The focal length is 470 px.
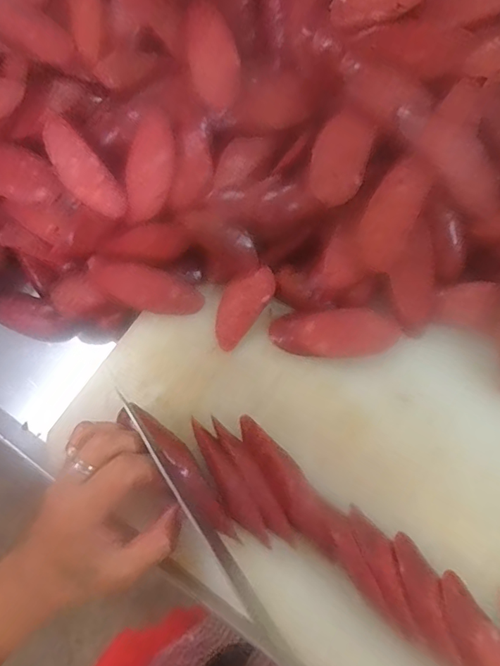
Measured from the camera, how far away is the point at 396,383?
1.181ft

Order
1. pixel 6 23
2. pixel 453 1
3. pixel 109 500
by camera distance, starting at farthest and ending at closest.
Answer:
pixel 6 23
pixel 453 1
pixel 109 500

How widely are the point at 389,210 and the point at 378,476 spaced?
0.197 meters

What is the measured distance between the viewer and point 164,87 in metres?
0.351

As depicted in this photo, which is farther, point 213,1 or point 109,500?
point 213,1

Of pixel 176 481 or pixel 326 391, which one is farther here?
pixel 326 391

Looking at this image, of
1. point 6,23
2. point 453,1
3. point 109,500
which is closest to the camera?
point 109,500

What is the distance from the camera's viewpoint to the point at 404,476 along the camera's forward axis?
340 millimetres

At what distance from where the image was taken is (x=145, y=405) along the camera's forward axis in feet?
1.206

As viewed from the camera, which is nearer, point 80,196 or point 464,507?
point 464,507

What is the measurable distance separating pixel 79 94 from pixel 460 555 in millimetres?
449

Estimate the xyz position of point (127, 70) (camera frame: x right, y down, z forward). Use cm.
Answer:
(-9.3, -19.9, 35.3)

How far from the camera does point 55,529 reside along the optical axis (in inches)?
11.32

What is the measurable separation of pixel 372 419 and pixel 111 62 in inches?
13.23

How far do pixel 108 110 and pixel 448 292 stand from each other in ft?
0.998

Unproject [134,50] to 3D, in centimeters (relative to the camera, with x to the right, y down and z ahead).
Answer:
(-8.7, -21.2, 35.0)

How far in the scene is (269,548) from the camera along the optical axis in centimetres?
31.0

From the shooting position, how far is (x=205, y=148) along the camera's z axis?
363 mm

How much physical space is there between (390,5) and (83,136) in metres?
0.245

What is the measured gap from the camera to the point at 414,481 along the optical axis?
1.108 ft

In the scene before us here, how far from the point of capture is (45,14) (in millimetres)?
382

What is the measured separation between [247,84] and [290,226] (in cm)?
11.2

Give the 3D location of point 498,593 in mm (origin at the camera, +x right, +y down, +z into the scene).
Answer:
(160, 168, 300)
